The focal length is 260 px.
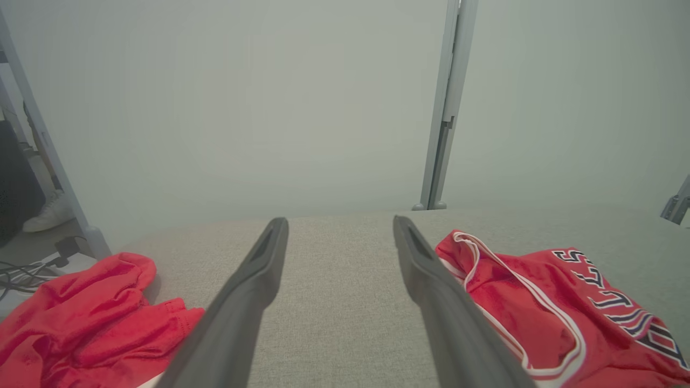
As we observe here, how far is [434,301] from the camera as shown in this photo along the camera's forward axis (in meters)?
0.071

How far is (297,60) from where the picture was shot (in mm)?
616

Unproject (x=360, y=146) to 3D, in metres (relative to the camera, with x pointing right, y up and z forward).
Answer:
(0.044, 0.164, 0.725)

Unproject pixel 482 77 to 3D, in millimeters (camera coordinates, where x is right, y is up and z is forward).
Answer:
(364, 341, 686)

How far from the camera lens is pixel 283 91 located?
0.642 m

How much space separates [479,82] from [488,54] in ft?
0.218

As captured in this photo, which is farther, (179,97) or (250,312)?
(179,97)

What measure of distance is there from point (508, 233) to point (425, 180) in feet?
1.277

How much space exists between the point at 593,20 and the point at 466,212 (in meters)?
0.656

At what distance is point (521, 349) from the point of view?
0.209 m

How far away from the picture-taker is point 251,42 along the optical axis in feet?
1.930

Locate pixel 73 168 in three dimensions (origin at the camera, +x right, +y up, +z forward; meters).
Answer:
(-0.697, 0.096, 0.647)

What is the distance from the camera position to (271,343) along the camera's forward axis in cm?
25.7

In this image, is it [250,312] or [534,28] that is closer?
[250,312]

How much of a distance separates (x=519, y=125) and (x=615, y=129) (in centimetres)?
33.6

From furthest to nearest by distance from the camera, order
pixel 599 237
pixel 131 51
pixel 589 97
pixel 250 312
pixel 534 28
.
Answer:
pixel 589 97
pixel 534 28
pixel 131 51
pixel 599 237
pixel 250 312

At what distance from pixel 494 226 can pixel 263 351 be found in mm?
409

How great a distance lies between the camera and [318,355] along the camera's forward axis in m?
0.246

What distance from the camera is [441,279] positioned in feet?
0.242

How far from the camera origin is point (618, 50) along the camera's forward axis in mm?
681

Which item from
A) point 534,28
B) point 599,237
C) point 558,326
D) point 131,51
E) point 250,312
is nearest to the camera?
point 250,312

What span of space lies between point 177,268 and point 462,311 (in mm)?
406

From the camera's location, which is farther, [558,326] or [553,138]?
[553,138]
